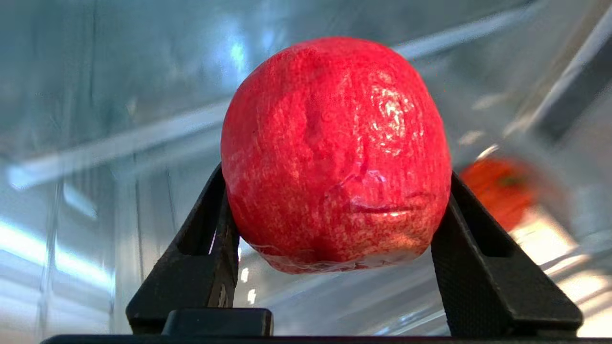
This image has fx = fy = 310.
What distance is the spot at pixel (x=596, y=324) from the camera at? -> Approximately 30.0 cm.
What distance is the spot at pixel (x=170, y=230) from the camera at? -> Approximately 35.6 cm.
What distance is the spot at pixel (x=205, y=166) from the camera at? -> Approximately 35.7 cm.
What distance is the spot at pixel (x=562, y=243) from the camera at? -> Approximately 33.3 cm.
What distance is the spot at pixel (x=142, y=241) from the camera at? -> Approximately 34.7 cm.
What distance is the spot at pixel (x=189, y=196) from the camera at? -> Approximately 35.9 cm.
